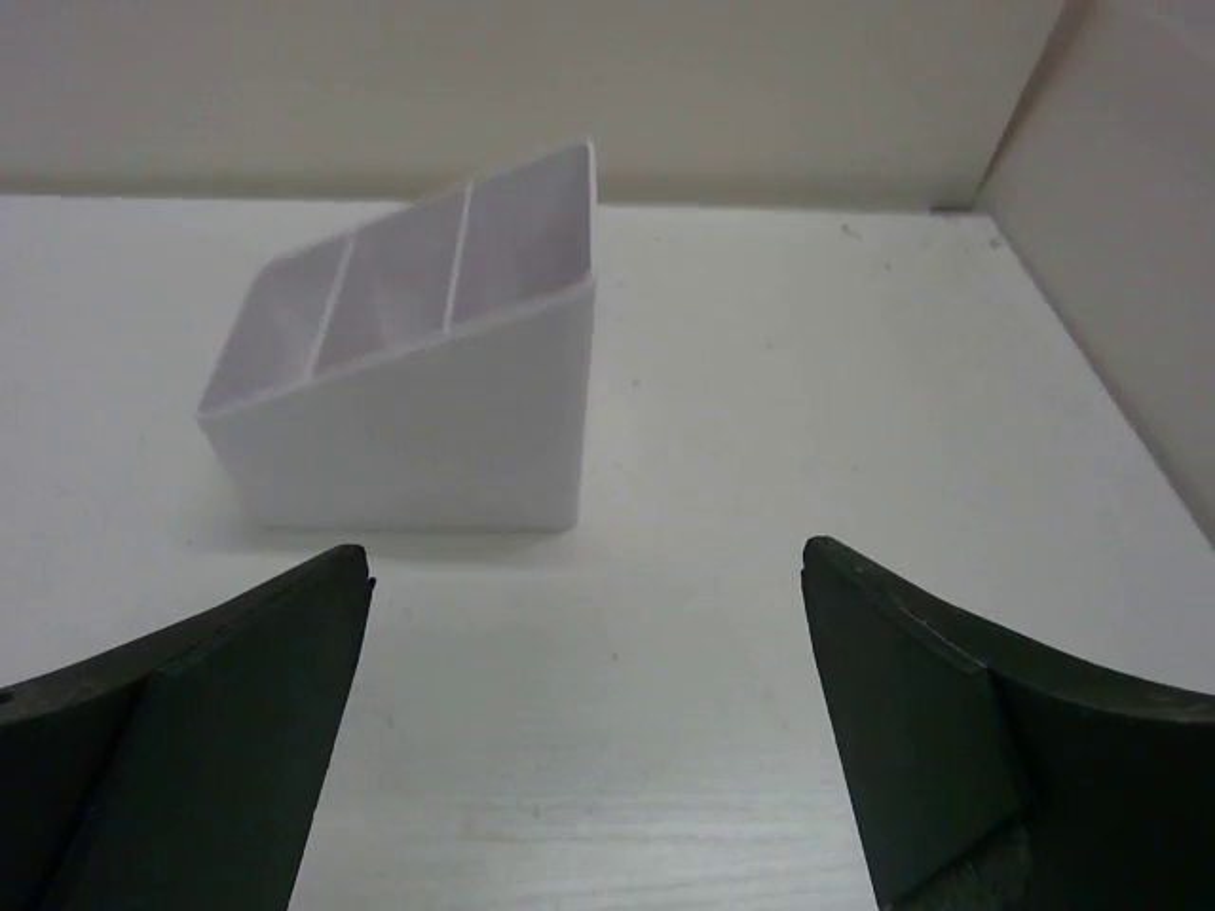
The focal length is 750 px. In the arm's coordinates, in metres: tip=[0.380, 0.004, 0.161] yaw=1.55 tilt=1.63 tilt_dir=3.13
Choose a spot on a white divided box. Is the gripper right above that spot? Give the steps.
White divided box: pixel (399, 384)
Where the gripper would land: (580, 805)
Gap right in the picture ≈ -0.067 m
Gap up in the picture ≈ 0.114 m
Picture right, in the arm's axes = (cos(yaw), sin(yaw)) = (cos(1.55), sin(1.55)) = (0.021, 1.000)
Picture up, in the arm's axes = (-sin(yaw), cos(yaw)) = (-1.000, 0.021)
Move = gap right · picture right + gap up · picture up = -0.067 · (0.021, 1.000) + 0.114 · (-1.000, 0.021) = (-0.115, -0.065) m
Target = tip + move = (0.380, 0.004) + (-0.115, -0.065) = (0.265, -0.061) m
Length of the move = √((-0.115)² + (-0.065)²) = 0.132 m
Lined up (within 0.02 m)? 0.132 ≥ 0.02, so no
